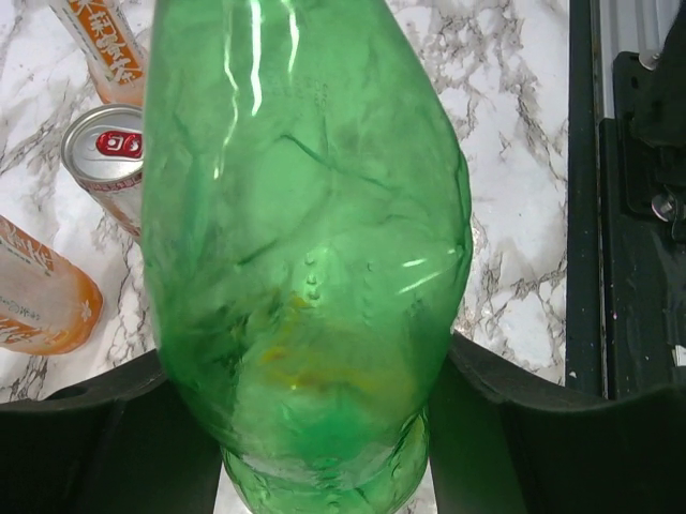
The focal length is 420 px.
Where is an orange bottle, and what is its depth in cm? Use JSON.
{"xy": [97, 21], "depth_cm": 29.4}
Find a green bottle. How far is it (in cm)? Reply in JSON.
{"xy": [308, 206], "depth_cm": 7.4}
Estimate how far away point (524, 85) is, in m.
0.424
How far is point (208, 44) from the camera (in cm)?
7.1
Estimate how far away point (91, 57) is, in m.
0.320
